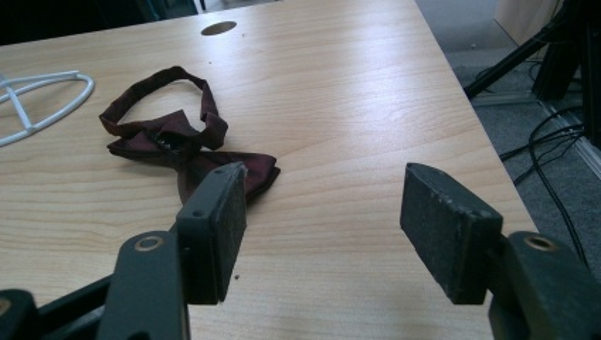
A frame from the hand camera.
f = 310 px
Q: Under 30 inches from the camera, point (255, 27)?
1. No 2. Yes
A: 2
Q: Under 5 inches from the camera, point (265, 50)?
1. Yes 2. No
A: 2
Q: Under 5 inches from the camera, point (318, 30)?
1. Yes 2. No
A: 2
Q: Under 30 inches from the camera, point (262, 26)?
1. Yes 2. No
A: 1
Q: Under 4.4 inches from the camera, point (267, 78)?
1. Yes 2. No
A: 2
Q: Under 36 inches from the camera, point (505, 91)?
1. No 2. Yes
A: 1
